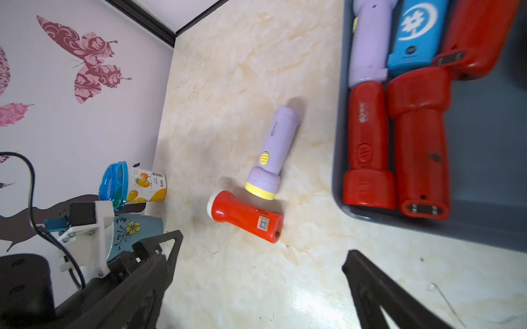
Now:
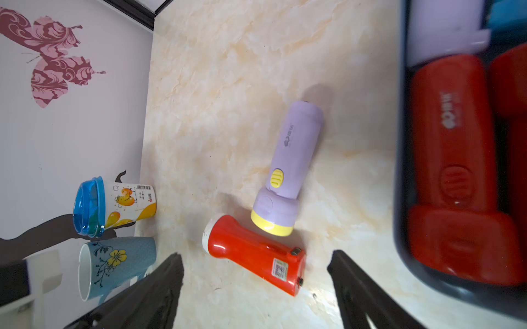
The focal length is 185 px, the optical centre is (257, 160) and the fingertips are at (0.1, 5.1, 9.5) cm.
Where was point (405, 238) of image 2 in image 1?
[341, 192]
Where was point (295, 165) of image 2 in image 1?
[278, 150]
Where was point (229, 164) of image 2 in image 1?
[231, 154]
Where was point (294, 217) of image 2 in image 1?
[276, 186]
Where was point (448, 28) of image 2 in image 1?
[366, 65]
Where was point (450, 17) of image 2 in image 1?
[367, 59]
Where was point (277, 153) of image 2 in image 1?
[265, 141]
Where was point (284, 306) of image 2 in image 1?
[265, 257]
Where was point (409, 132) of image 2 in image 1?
[347, 126]
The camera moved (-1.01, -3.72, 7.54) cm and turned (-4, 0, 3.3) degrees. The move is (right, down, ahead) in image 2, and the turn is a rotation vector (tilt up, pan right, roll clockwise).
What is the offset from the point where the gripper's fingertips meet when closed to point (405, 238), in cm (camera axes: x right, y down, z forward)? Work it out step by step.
In image 1: (341, 192)
Lens distortion: small
Without the rotation = (341, 192) rotated by (4, 0, -3.3) degrees = (342, 174)
Parallax in y = 174 - 238 = -64 px
Pixels from centre = 174 - 160 = 14 px
Depth = (focal length · move down - pixels from centre · move ahead) / parallax = (185 · (-3.72) - 14 · 7.54) / (-64) = (-688.2 - 105.56) / (-64) = -793.76 / (-64) = 12.4 cm
Right of the camera ≈ 9.9 cm
Down from the camera ≈ 4.9 cm
Offset = (right, down, depth) - fingertips = (9.9, 4.9, 12.4) - (0.1, 5.1, 9.5) = (9.8, -0.2, 2.9) cm
If I closed now, would that point be between the fingertips? no
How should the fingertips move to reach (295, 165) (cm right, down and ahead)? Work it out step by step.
In image 1: (278, 150)
Lens distortion: small
Without the rotation = (278, 150) rotated by (4, 0, -3.3) degrees = (277, 136)
Parallax in y = 136 - 165 = -29 px
Pixels from centre = 136 - 160 = -24 px
Depth = (focal length · move down - pixels from centre · move ahead) / parallax = (185 · (-3.72) - (-24) · 7.54) / (-29) = (-688.2 - (-180.96)) / (-29) = -507.24 / (-29) = 17.5 cm
Right of the camera = (x - centre x) · depth / focal length = (295 - 257) · 17.5 / 185 = 3.6 cm
Down from the camera = (y - centre y) · depth / focal length = (165 - 160) · 17.5 / 185 = 0.5 cm
Offset = (right, down, depth) - fingertips = (3.6, 0.5, 17.5) - (0.1, 5.1, 9.5) = (3.5, -4.6, 8.0) cm
If I closed now, would that point be between the fingertips? no
